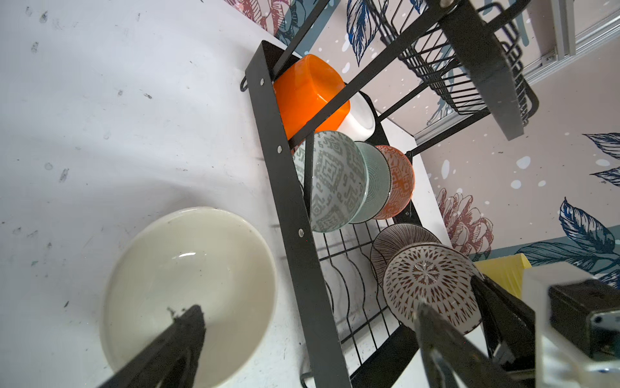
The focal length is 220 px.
Input: Which side should I shove the dish rack @ (463,43) from, left or right, so it slides out of the frame across the more distant side edge?
1: right
2: left
Output: 1
Input: If the plain cream bowl @ (199,257) were pushed sideways toward the image's nearest edge, would it go left or right?
1: left
2: right
Output: 1
